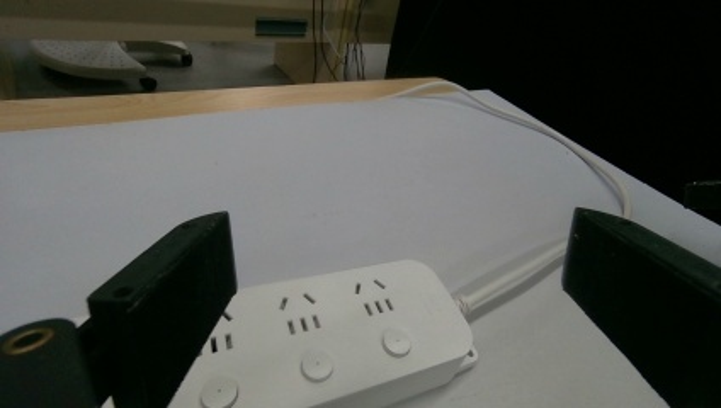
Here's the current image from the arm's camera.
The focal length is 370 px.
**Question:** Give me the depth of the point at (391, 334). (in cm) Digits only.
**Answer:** 18.9

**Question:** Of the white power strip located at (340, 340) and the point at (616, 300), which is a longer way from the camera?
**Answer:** white power strip located at (340, 340)

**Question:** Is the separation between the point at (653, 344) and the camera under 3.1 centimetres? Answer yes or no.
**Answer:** No

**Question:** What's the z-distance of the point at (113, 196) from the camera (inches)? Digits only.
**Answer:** 10.5

